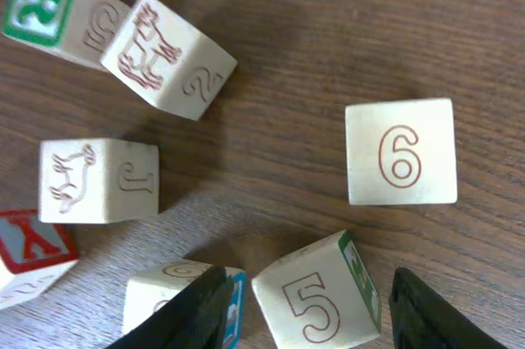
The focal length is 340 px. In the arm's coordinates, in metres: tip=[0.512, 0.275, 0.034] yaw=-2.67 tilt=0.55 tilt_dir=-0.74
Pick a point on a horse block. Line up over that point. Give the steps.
Horse block: pixel (169, 58)
Where the gripper would land: (311, 278)
Gap right in the image ≈ -0.050 m
Gap up in the image ≈ 0.072 m
Image right, in the arm's axes = (cos(yaw), sin(yaw)) = (cos(-2.67), sin(-2.67)) = (-0.891, -0.454)
Image up, in the arm's axes = (-sin(yaw), cos(yaw)) = (0.454, -0.891)
Move = gap right × image right + gap up × image up = -0.050 × (-0.891, -0.454) + 0.072 × (0.454, -0.891) = (0.077, -0.041) m
New position = tip + move = (0.512, 0.275) + (0.077, -0.041) = (0.589, 0.234) m
Length of the move = √(0.077² + (-0.041)²) = 0.087 m
Lined up before moving (within 0.02 m)? 0.087 ≥ 0.02, so no
